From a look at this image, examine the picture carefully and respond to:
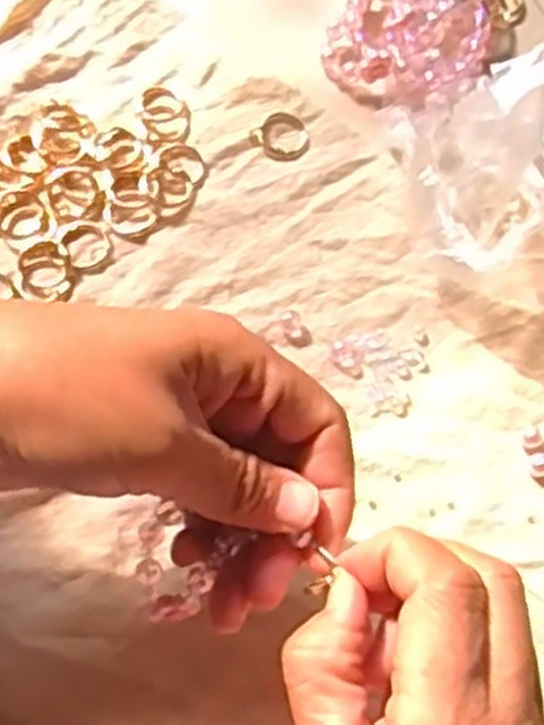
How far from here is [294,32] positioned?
435 millimetres

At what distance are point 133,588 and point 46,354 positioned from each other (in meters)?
0.126

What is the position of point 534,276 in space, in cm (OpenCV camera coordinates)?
(10.4, -3.3, 35.2)

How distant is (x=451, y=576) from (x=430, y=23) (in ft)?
0.927

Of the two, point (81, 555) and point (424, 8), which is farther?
point (424, 8)

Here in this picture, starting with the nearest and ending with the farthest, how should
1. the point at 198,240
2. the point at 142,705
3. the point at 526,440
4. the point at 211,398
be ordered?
the point at 211,398 < the point at 142,705 < the point at 526,440 < the point at 198,240

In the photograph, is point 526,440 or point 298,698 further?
point 526,440

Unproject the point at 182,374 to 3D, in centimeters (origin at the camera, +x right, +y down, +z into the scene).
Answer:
(-2.5, 0.4, 25.4)

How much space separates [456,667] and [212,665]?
124 mm

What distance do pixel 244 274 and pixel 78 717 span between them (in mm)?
189

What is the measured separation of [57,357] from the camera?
0.238m

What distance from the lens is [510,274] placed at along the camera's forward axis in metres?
0.354

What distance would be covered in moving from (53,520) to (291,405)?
11.9 cm

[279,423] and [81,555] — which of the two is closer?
[279,423]

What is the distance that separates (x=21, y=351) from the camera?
237 mm

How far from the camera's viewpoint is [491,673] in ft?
0.738

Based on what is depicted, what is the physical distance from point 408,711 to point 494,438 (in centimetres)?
15.9

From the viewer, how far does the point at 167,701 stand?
0.312 meters

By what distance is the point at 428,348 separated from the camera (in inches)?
14.64

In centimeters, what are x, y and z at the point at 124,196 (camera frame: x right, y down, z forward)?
(-6.3, -7.1, 39.4)

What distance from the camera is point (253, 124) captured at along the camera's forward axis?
1.353 feet

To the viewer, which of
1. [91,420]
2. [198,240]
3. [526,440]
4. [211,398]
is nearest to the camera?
[91,420]

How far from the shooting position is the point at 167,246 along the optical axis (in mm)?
387
